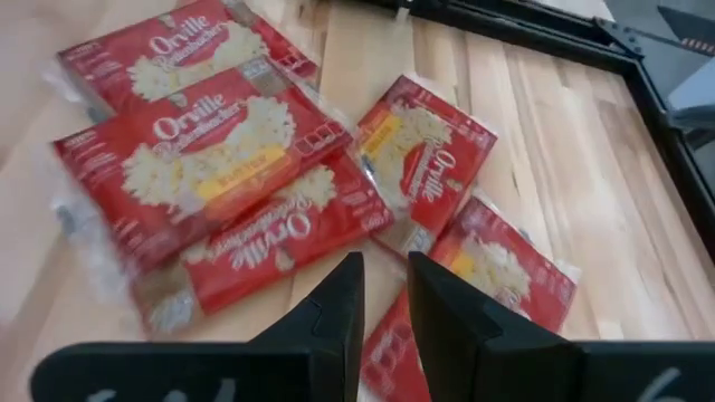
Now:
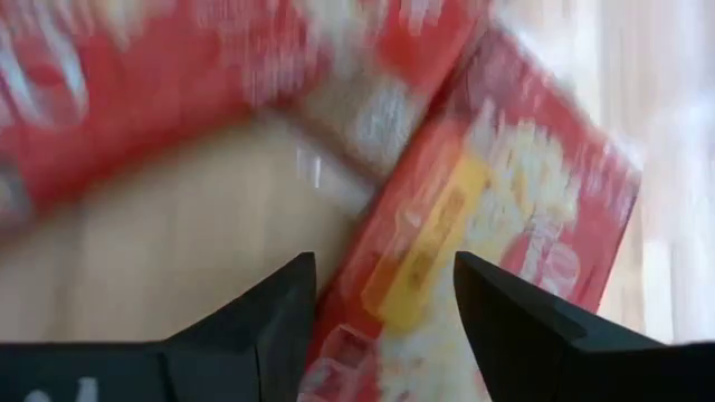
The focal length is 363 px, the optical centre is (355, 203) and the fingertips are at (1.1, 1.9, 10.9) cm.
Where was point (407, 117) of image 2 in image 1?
[428, 242]
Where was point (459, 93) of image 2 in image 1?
[457, 225]
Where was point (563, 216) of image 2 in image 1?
[520, 291]
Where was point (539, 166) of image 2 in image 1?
[503, 265]
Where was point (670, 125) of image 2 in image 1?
[599, 260]
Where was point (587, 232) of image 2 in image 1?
[538, 304]
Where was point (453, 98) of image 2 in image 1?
[452, 230]
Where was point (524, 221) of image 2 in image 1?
[496, 291]
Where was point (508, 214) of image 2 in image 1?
[486, 287]
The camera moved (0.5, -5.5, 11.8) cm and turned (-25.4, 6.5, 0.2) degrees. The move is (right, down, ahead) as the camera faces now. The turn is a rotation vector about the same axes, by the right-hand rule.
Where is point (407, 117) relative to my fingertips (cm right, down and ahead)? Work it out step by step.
Same point in image 1: (428, 242)
Lens distortion: small
With the camera's turn undone = (428, 242) rotated by (25.4, -6.5, -0.2) degrees = (388, 76)
Parallax in y = 76 - 117 = -41 px
Pixels from centre = 76 - 203 = -127 px
Depth = (focal length * move down - pixels from centre * move ahead) / parallax = (363 * (-5.5) - (-127) * 11.8) / (-41) = (-1996.5 - (-1498.6)) / (-41) = -497.9 / (-41) = 12.1 cm
Right of the camera = (x - centre x) * depth / focal length = (407 - 355) * 12.1 / 363 = 1.7 cm
Down from the camera = (y - centre y) * depth / focal length = (117 - 203) * 12.1 / 363 = -2.9 cm
Offset = (right, down, depth) - fingertips = (1.7, -2.9, 12.1) - (1.1, 1.9, 10.9) = (0.6, -4.8, 1.2) cm
If I closed now, would that point be between the fingertips? no
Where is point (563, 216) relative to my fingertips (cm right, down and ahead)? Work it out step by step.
Same point in image 1: (520, 291)
Lens distortion: small
With the camera's turn undone = (520, 291) rotated by (25.4, -6.5, -0.2) degrees = (471, 126)
Parallax in x = 471 - 563 = -92 px
Pixels from centre = 471 - 355 = 116 px
Depth = (focal length * move right - pixels from centre * move ahead) / parallax = (363 * 0.5 - 116 * 11.8) / (-92) = (181.5 - 1368.8) / (-92) = -1187.3 / (-92) = 12.9 cm
Right of the camera = (x - centre x) * depth / focal length = (563 - 355) * 12.9 / 363 = 7.4 cm
Down from the camera = (y - centre y) * depth / focal length = (216 - 203) * 12.9 / 363 = 0.5 cm
Offset = (right, down, depth) - fingertips = (7.4, 0.5, 12.9) - (1.1, 1.9, 10.9) = (6.3, -1.4, 2.0) cm
If I closed now, would that point be between the fingertips? no
